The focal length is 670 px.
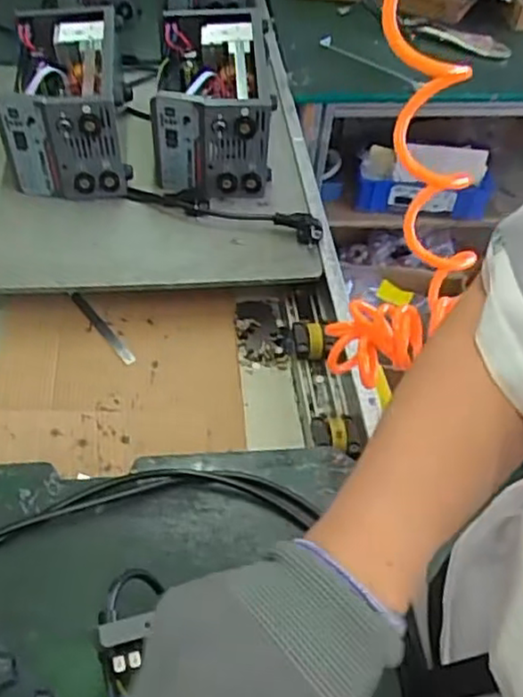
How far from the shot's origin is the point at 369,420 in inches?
30.67

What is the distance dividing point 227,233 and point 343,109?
484 millimetres

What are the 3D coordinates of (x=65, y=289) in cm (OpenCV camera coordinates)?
(-26.2, -7.9, 87.8)

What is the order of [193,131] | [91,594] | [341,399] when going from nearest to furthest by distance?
[91,594] → [341,399] → [193,131]

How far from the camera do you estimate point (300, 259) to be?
3.054ft

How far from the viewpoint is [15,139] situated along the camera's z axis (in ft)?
3.007

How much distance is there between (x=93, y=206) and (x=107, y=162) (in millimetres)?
71

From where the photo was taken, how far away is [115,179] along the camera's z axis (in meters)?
0.974

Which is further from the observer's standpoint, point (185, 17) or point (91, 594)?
point (185, 17)

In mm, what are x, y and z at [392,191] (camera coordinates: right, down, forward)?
(295, -357, 1540)

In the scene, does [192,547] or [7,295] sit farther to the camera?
[7,295]

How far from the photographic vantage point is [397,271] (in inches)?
59.99

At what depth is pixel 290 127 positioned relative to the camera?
44.32 inches

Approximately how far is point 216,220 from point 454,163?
0.811 metres

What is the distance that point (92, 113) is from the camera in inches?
34.89

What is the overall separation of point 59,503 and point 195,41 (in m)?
0.765

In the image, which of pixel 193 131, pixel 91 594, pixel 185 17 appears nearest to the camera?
pixel 91 594

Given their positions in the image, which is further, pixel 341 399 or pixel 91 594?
pixel 341 399

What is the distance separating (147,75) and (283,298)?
585 millimetres

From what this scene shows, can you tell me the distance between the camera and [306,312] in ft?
3.159

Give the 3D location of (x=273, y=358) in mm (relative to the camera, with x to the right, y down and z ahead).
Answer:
(15, 14, 905)

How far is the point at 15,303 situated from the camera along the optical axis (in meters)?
0.922

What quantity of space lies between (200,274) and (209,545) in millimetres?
394
